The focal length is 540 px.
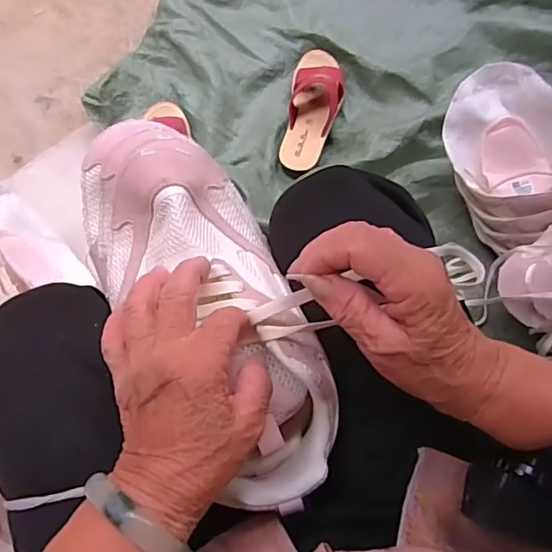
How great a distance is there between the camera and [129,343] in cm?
30.3

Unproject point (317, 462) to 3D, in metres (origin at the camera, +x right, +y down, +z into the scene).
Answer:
(0.026, 0.118, 0.343)

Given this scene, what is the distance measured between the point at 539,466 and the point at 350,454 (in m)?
0.160

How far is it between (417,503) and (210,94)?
742 millimetres

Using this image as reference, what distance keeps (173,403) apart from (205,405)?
0.052 ft

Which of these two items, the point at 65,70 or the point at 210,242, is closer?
the point at 210,242

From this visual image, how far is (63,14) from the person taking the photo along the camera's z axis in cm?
97.8

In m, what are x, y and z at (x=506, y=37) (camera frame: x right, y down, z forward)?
(0.391, -0.404, 0.922)

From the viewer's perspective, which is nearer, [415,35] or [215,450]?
[215,450]

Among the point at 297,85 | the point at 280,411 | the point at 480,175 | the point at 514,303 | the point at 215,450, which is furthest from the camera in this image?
the point at 297,85

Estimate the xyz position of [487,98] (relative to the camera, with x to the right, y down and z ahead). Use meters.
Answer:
(0.295, -0.248, 0.758)

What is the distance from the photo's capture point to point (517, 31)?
91.5 cm

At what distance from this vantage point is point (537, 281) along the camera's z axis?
68.5 cm

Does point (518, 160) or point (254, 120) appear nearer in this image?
point (518, 160)

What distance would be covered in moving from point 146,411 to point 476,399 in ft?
0.556

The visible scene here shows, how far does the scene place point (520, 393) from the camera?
0.274 metres

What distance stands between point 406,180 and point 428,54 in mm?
241

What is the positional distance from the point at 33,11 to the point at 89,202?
75.7 centimetres

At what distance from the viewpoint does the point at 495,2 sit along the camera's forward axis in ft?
3.188

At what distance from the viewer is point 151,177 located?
0.357 m

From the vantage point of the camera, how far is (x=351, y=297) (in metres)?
0.282

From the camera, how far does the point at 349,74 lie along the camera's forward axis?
931mm

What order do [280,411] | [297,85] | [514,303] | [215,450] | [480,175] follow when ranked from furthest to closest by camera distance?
1. [297,85]
2. [480,175]
3. [514,303]
4. [280,411]
5. [215,450]
